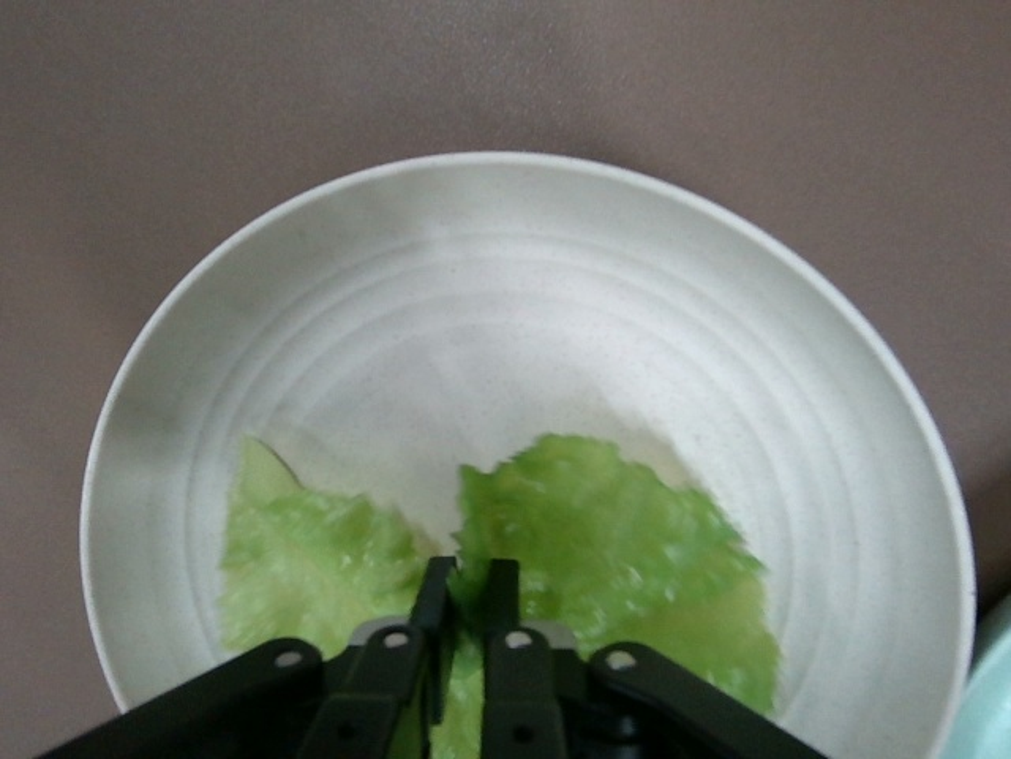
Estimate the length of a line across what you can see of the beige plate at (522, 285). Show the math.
Physical size ~ 20.2 cm
Opposite edges: (100, 416), (953, 475)
Size in pixels = sqrt((953 - 100)**2 + (475 - 416)**2) = 855 px
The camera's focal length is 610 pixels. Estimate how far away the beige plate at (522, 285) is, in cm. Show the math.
Depth = focal length * physical size / size in pixels = 610 * 20.2 / 855 = 14.4 cm
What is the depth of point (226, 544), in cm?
18.0
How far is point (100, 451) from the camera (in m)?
0.157
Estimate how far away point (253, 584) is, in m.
0.177
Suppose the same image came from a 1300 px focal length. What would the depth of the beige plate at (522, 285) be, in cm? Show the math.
Depth = focal length * physical size / size in pixels = 1300 * 20.2 / 855 = 30.7 cm
